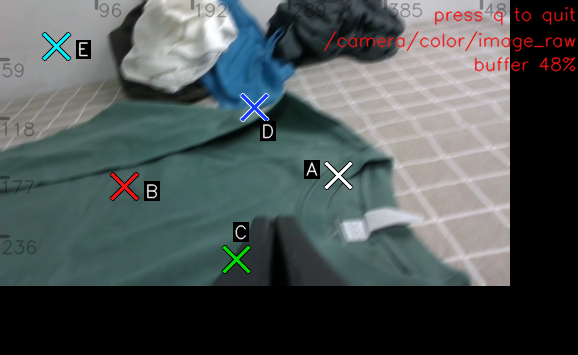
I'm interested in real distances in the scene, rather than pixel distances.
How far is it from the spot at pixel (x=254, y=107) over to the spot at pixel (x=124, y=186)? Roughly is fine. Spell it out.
Two hundred eight millimetres
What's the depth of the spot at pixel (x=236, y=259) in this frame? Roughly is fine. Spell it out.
Eighty-seven millimetres
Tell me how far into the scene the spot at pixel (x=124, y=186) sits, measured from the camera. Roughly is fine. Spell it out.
Four hundred fourteen millimetres
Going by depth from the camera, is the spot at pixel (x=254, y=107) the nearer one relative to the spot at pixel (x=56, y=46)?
Yes
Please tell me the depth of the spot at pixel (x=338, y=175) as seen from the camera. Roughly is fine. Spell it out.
Three hundred sixty millimetres
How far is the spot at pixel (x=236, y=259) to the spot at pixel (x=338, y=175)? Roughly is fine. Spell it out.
Two hundred eighty-five millimetres
